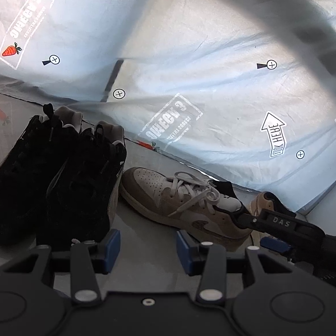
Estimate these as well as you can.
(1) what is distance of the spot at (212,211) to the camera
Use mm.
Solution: The depth is 299 mm.
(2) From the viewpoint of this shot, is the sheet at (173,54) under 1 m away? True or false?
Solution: true
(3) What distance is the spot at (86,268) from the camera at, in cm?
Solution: About 7.1 cm from the camera.
